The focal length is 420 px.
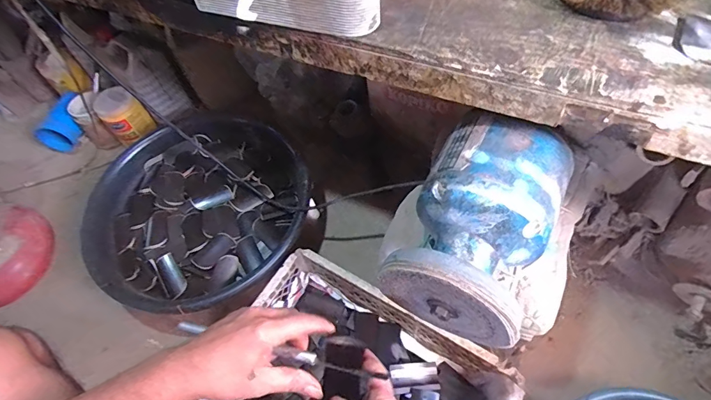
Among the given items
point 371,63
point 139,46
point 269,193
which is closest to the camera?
point 371,63

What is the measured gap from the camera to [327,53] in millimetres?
454

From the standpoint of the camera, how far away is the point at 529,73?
383 millimetres

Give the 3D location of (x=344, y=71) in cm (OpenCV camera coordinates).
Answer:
(-1.2, -14.5, 46.9)

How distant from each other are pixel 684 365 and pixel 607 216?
0.894 feet

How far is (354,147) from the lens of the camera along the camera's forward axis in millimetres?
959

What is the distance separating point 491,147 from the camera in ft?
1.408

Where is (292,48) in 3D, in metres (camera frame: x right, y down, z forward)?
(-0.071, -0.172, 0.470)

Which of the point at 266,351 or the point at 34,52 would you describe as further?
the point at 34,52

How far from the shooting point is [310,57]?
47.7 centimetres

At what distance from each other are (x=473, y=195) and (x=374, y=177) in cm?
53.9

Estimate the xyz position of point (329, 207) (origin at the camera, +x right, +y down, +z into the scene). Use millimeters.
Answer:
(-56, 16, 899)

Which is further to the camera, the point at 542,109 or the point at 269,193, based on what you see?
the point at 269,193

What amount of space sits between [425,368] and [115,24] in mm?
985

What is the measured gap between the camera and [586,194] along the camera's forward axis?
626 mm

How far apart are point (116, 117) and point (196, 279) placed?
1.485 feet

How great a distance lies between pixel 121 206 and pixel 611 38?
0.909 m

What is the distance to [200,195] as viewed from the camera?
0.837 metres

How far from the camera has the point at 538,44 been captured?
40.7cm

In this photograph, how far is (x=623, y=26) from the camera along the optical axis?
16.44 inches

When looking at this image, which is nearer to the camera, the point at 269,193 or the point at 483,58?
the point at 483,58

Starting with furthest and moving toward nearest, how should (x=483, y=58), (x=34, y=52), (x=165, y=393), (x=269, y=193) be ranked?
1. (x=34, y=52)
2. (x=269, y=193)
3. (x=483, y=58)
4. (x=165, y=393)

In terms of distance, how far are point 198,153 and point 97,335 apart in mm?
414
